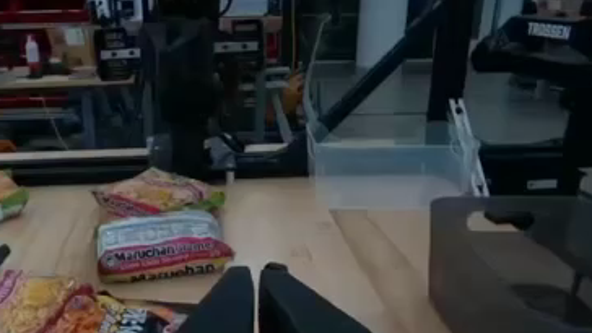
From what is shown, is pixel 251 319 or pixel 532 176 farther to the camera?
pixel 532 176

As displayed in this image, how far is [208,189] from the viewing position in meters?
0.65

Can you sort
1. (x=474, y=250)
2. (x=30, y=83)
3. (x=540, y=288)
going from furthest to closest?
(x=30, y=83), (x=540, y=288), (x=474, y=250)

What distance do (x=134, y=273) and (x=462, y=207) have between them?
295mm

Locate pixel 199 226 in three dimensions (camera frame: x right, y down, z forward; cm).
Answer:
(-9.7, 6.0, 51.6)

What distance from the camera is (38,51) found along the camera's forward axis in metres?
2.87

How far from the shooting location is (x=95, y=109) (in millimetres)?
2882

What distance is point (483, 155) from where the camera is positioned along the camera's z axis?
0.84 m

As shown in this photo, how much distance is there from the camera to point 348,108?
30.47 inches

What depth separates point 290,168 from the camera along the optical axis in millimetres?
787

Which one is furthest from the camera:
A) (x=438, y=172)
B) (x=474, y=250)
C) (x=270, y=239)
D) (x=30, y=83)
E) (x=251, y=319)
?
(x=30, y=83)

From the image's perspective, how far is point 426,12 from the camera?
0.76 m

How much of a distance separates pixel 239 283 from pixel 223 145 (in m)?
0.70

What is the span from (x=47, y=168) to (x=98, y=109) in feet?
7.51

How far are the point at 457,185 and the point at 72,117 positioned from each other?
9.135ft

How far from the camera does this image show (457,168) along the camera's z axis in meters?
0.70

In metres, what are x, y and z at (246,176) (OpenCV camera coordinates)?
(-0.075, 0.015, 0.771)

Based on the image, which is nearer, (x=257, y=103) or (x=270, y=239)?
(x=270, y=239)

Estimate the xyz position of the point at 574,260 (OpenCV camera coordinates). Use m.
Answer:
(0.239, 0.083, 0.492)

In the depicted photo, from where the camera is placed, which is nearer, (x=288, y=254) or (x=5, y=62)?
(x=288, y=254)

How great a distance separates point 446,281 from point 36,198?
52.2 cm

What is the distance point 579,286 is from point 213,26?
0.43 metres

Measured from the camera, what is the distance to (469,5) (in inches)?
29.49
